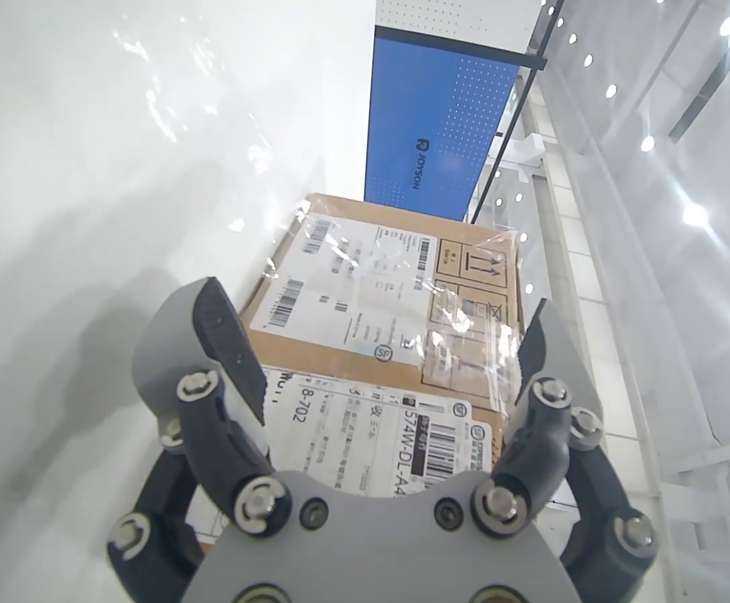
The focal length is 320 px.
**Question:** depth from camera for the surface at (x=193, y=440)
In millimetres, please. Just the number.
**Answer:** 72

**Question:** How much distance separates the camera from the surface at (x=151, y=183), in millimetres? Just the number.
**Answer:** 103

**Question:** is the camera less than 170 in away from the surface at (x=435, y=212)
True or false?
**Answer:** True.

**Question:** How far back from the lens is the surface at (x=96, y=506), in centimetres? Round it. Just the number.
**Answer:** 11

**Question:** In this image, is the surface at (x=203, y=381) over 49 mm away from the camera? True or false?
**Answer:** True.

